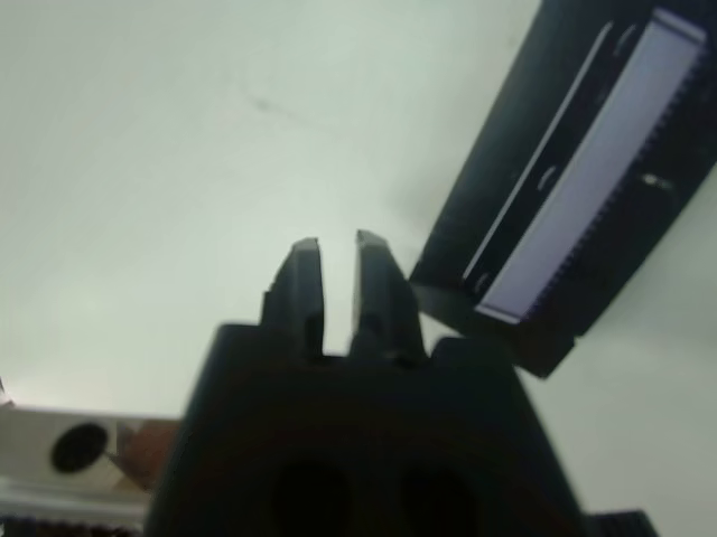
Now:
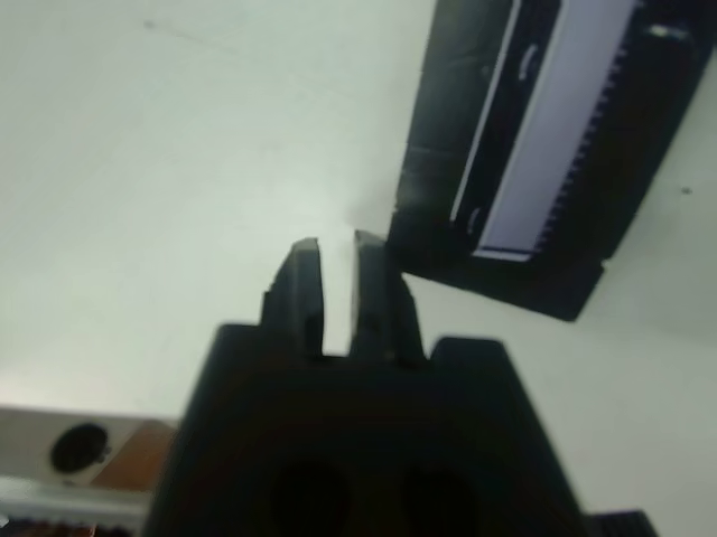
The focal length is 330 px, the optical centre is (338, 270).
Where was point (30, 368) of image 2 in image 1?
[81, 386]
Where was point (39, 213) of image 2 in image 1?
[128, 246]
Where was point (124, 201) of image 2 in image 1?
[214, 245]
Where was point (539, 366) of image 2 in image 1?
[606, 436]
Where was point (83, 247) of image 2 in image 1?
[164, 281]
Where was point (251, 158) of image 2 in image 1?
[340, 220]
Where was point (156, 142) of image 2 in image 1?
[254, 200]
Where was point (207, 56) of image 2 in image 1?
[315, 137]
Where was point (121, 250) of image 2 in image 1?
[201, 286]
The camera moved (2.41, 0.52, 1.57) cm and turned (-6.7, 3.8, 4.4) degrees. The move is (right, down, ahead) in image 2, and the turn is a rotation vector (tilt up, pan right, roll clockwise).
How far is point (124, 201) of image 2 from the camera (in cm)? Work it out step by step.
In image 1: (214, 245)
Lens distortion: small
With the camera's turn undone = (214, 245) rotated by (6.7, -3.8, -4.4) degrees = (183, 215)
Disparity in x = 183 - 124 = 59 px
Pixels from centre = 183 - 338 = -155 px
Depth = (focal length · move right - pixels from centre · move ahead) / disparity = (330 · 2.41 - (-155) · 1.57) / 59 = (795.3 - (-243.35)) / 59 = 1038.65 / 59 = 17.6 cm
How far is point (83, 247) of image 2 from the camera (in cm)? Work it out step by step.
In image 1: (164, 281)
Lens distortion: small
With the camera's turn undone = (164, 281) rotated by (6.7, -3.8, -4.4) degrees = (135, 257)
Disparity in x = 135 - 83 = 52 px
Pixels from centre = 135 - 338 = -203 px
Depth = (focal length · move right - pixels from centre · move ahead) / disparity = (330 · 2.41 - (-203) · 1.57) / 52 = (795.3 - (-318.71)) / 52 = 1114.01 / 52 = 21.4 cm
